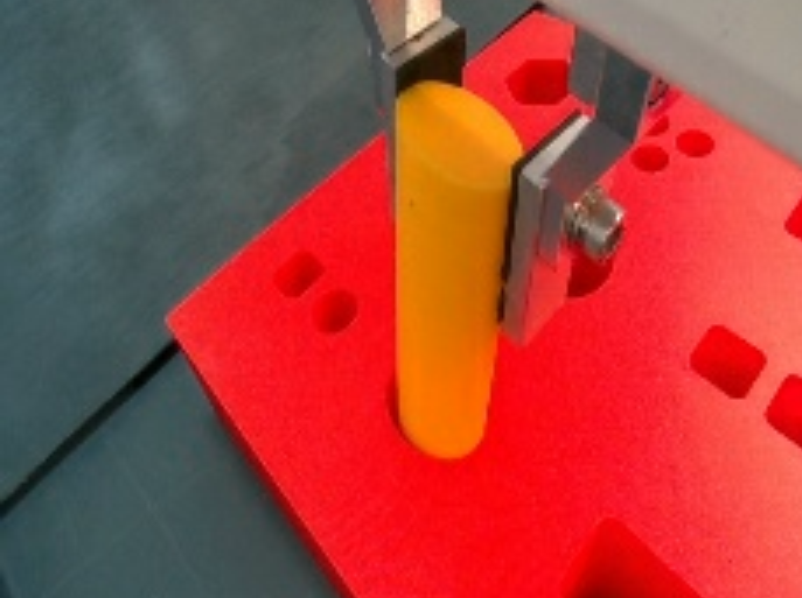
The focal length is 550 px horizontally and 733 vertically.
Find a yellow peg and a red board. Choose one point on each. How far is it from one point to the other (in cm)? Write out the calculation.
Yellow peg: at (457, 152), depth ≈ 11.5 cm
Red board: at (663, 568), depth ≈ 14.3 cm
Gap across the image ≈ 9.2 cm
Depth gap = 14.3 - 11.5 = 2.8 cm
Straight-line distance = √(gap across the image² + depth gap²) = √(9.2² + 2.8²) = 9.6 cm
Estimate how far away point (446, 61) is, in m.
0.133
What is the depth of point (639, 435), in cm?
16.1
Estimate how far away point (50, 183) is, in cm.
25.4
